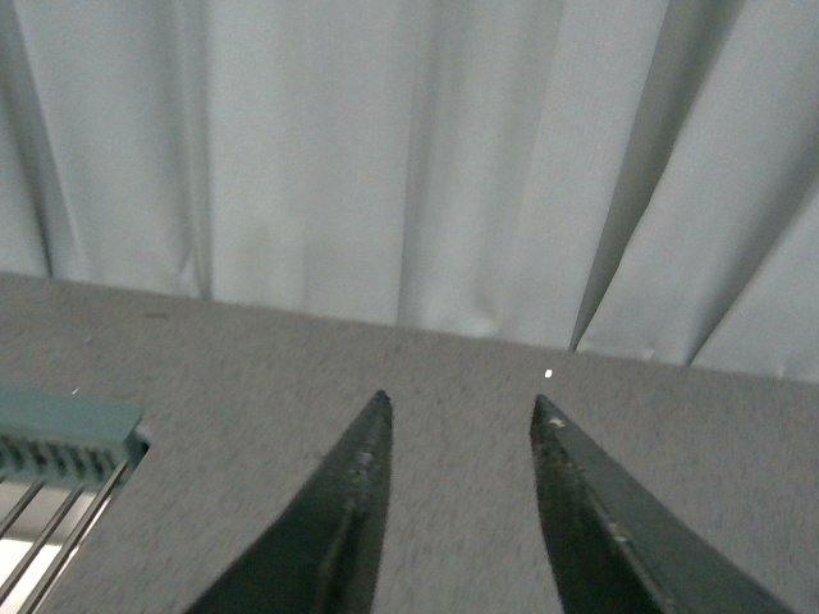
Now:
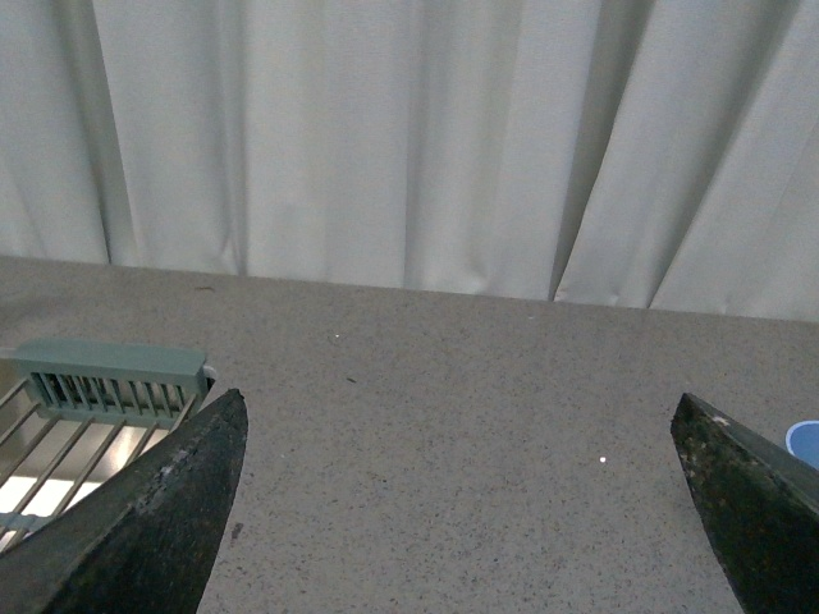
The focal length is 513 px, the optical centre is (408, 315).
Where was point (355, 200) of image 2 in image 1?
[340, 220]
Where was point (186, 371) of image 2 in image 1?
[112, 434]
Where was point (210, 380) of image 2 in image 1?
[144, 446]
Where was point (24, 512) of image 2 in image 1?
out of view
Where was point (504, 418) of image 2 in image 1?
[512, 524]
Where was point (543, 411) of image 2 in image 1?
hidden
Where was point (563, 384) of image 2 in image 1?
hidden
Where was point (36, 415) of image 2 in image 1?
out of view
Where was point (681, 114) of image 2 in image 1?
[760, 137]
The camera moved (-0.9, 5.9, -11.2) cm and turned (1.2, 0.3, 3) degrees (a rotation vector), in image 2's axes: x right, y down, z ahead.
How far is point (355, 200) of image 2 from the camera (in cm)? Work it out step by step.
Same point in image 1: (340, 220)
Lens distortion: small
Corrected for the turn = (340, 220) rotated by (-1.2, -0.3, -3) degrees = (333, 235)
Disparity in y = 235 - 200 = 35 px
Pixels from centre = 235 - 315 = -80 px
Depth = (focal length × move down - pixels from centre × move ahead) / disparity = (513 × 5.9 - (-80) × (-11.2)) / 35 = (3026.7 - 896) / 35 = 2130.7 / 35 = 60.9 cm
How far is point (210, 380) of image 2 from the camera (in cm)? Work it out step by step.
Same point in image 1: (144, 446)
Lens distortion: small
Corrected for the turn = (144, 446) rotated by (-1.2, -0.3, -3) degrees = (147, 472)
Disparity in y = 472 - 380 = 92 px
Pixels from centre = 472 - 315 = 157 px
Depth = (focal length × move down - pixels from centre × move ahead) / disparity = (513 × 5.9 - 157 × (-11.2)) / 92 = (3026.7 - (-1758.4)) / 92 = 4785.1 / 92 = 52.0 cm
